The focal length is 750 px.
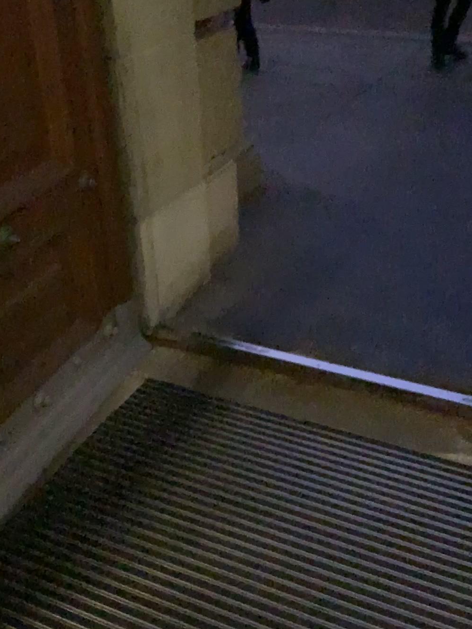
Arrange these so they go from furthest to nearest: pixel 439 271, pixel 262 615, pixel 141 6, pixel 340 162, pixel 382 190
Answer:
pixel 340 162 → pixel 382 190 → pixel 439 271 → pixel 141 6 → pixel 262 615

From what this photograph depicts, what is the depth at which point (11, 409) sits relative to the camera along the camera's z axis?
6.62 ft

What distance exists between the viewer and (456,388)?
7.81 feet

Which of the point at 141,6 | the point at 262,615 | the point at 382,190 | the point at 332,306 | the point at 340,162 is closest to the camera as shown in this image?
the point at 262,615

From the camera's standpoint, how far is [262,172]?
4326mm

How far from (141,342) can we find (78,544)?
2.83ft

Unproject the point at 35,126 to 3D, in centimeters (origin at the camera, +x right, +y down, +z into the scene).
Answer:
(-51, -48, 192)

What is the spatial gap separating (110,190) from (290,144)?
2644 millimetres

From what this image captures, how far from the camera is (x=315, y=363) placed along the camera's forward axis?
2.56 meters

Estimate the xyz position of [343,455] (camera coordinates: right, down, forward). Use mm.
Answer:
(317, 415, 2218)

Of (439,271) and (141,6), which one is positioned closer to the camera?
(141,6)

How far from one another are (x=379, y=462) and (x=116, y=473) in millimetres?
754

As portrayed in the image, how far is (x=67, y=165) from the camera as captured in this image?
208 cm

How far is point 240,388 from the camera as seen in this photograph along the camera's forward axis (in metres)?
2.51

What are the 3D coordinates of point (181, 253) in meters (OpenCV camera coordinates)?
(-0.21, -0.23, 2.83)

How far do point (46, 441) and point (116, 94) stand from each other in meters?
1.04

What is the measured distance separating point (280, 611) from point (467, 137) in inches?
150

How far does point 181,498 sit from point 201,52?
157 centimetres

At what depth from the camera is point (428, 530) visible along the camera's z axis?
6.39 ft

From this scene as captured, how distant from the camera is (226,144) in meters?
3.03

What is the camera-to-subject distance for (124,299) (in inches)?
101

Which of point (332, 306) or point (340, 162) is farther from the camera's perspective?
point (340, 162)
